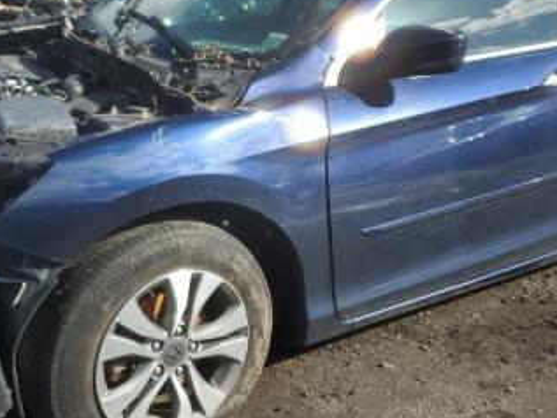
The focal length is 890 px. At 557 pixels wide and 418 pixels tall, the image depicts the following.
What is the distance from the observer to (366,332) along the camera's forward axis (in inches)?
148

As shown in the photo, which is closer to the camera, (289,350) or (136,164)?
(136,164)

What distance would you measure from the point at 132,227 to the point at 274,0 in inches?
47.8

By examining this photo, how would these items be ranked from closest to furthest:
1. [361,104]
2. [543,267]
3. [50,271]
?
[50,271], [361,104], [543,267]

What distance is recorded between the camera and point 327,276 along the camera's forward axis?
3.14m

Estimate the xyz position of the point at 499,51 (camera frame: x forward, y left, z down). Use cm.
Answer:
(352, -88, -63)

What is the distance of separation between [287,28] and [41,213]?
1.22m

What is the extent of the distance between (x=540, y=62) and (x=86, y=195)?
1969 mm

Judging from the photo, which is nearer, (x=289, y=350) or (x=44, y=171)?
(x=44, y=171)

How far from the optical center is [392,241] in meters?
3.25

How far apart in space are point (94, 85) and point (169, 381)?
1254mm

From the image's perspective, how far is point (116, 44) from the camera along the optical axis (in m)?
3.58

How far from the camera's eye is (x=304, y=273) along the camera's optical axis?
3.08 meters

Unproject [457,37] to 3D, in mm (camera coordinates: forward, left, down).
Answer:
(3107, -631, -604)

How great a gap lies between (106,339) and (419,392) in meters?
1.22

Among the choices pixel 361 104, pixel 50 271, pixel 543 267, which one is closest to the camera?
pixel 50 271

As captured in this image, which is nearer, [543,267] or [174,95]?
[174,95]

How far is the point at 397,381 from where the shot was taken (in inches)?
133

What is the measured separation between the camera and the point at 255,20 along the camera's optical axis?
11.3ft

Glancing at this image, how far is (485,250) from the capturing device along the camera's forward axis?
357cm

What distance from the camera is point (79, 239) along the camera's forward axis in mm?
2637

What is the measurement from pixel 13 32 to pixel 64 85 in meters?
1.05

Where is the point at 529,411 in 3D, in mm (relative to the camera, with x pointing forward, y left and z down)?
(3171, -888, 716)
